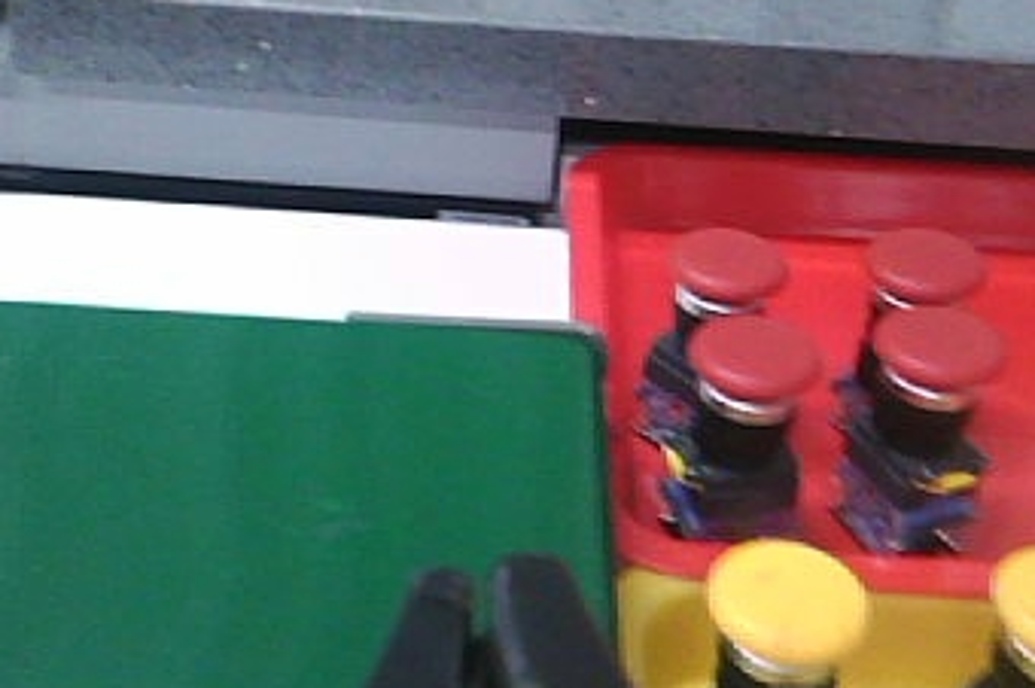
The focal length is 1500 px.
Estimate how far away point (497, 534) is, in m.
0.37
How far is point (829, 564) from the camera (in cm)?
36.1
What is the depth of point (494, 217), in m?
0.63
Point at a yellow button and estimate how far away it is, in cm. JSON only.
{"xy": [786, 598], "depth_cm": 35.1}
